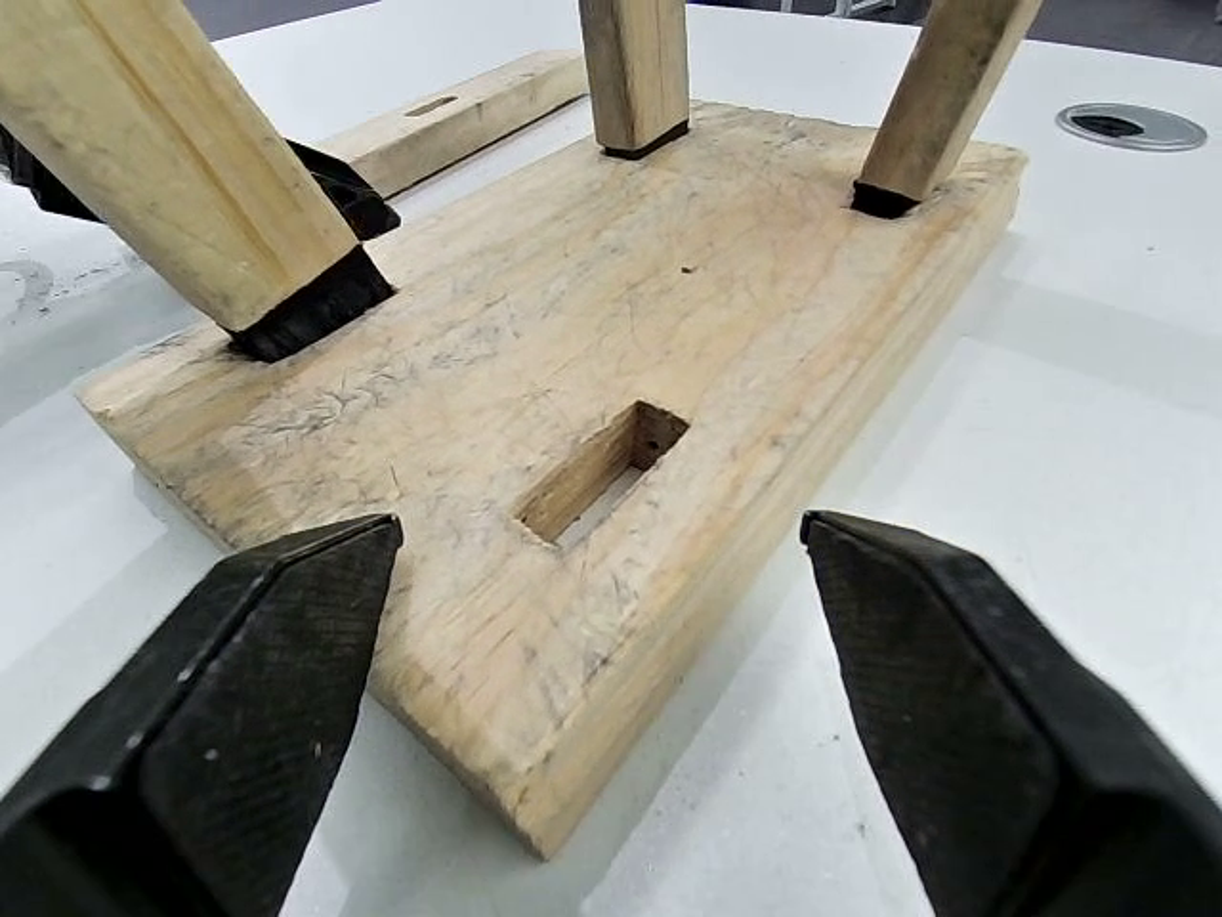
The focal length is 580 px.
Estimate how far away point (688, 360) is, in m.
0.13
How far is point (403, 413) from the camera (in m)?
0.13
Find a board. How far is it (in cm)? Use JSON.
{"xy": [680, 319], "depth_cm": 13.9}
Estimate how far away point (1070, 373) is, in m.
0.15
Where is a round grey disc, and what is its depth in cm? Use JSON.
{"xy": [1104, 123], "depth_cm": 25.8}
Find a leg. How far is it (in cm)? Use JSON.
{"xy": [634, 37], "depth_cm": 19.3}
